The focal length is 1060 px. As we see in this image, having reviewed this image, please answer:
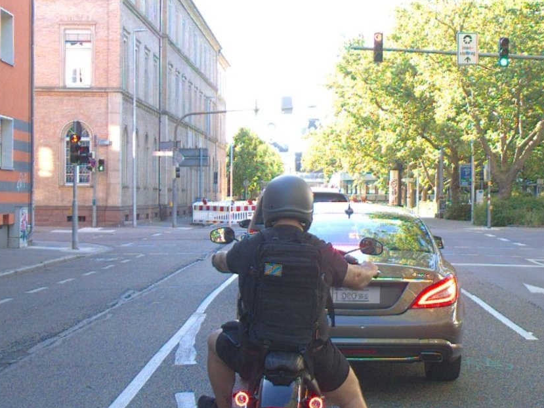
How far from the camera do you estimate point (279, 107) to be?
51.9m

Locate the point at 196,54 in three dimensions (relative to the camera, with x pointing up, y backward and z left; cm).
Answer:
(1023, -7666, 539)

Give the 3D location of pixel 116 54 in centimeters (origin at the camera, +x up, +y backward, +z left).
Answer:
(648, -4854, 703)

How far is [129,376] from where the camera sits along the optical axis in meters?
9.34

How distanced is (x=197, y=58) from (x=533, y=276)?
58075 mm

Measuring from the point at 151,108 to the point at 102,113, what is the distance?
341 inches

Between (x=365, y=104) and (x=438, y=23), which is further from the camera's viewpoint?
(x=365, y=104)

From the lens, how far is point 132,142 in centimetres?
5172

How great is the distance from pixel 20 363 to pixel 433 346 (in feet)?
14.1

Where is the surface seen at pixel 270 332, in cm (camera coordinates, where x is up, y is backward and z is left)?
(-56, -490, 1)

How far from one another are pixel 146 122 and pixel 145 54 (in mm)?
3366

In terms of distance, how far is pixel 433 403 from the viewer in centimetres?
784

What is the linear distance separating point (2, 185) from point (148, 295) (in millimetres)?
13209

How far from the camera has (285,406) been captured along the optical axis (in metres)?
4.55

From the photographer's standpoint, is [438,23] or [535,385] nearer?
[535,385]

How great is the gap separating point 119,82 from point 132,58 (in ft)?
11.7

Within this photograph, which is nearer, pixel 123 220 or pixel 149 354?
pixel 149 354

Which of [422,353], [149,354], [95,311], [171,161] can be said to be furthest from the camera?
[171,161]

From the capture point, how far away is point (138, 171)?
54.2m

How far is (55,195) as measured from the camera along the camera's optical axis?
160 ft

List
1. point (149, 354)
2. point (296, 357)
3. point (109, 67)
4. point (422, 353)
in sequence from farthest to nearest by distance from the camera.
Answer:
point (109, 67), point (149, 354), point (422, 353), point (296, 357)

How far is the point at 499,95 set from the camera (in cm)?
5159

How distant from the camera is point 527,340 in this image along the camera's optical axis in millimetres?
11322
